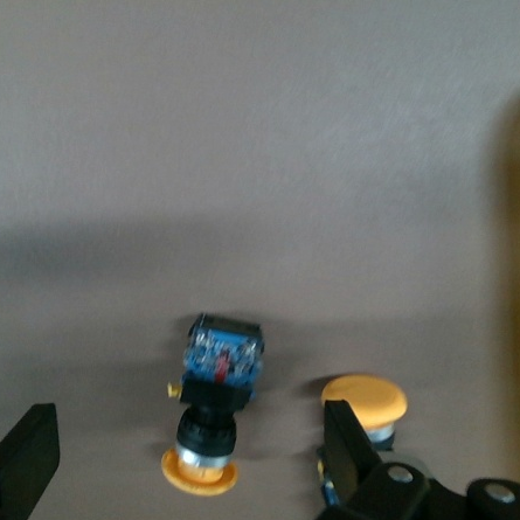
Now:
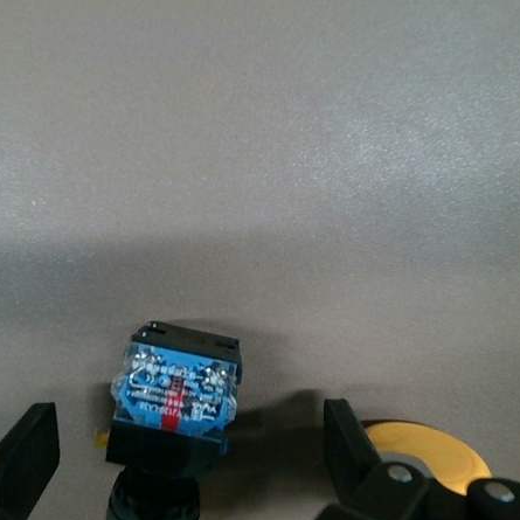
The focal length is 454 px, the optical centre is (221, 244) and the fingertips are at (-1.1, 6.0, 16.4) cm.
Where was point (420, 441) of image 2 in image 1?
[366, 386]
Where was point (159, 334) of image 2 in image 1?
[211, 322]
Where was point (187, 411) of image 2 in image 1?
[231, 371]
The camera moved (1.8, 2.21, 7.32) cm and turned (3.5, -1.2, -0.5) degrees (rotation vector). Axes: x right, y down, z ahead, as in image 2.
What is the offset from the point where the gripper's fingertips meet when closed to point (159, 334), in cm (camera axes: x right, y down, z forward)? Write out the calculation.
Same point in image 1: (211, 322)
Lens distortion: small
Without the rotation = (211, 322) rotated by (-3.5, 1.2, 0.5) degrees = (220, 351)
Disparity in x = 220 - 159 = 61 px
Pixels from centre = 220 - 221 = -1 px
Depth = (focal length * move right - pixels from centre * move ahead) / disparity = (454 * 1.8 - (-1) * 7.32) / 61 = (817.2 - (-7.32)) / 61 = 824.52 / 61 = 13.5 cm
Right of the camera = (x - centre x) * depth / focal length = (159 - 221) * 13.5 / 454 = -1.8 cm
Down from the camera = (y - centre y) * depth / focal length = (334 - 244) * 13.5 / 454 = 2.7 cm
Offset = (right, down, depth) - fingertips = (-1.8, 2.7, 13.5) - (-1.1, 6.0, 16.4) = (-0.7, -3.3, -2.9) cm
Between the fingers? no
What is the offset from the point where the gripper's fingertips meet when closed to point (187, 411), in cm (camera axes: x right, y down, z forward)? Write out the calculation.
Same point in image 1: (231, 371)
Lens distortion: small
Without the rotation = (231, 371) rotated by (-3.5, 1.2, 0.5) degrees = (240, 402)
Disparity in x = 240 - 187 = 53 px
Pixels from centre = 240 - 221 = 19 px
Depth = (focal length * move right - pixels from centre * move ahead) / disparity = (454 * 1.8 - 19 * 7.32) / 53 = (817.2 - 139.08) / 53 = 678.12 / 53 = 12.8 cm
Right of the camera = (x - centre x) * depth / focal length = (187 - 221) * 12.8 / 454 = -1.0 cm
Down from the camera = (y - centre y) * depth / focal length = (411 - 244) * 12.8 / 454 = 4.7 cm
Offset = (right, down, depth) - fingertips = (-1.0, 4.7, 12.8) - (-1.1, 6.0, 16.4) = (0.1, -1.3, -3.6) cm
Between the fingers? maybe
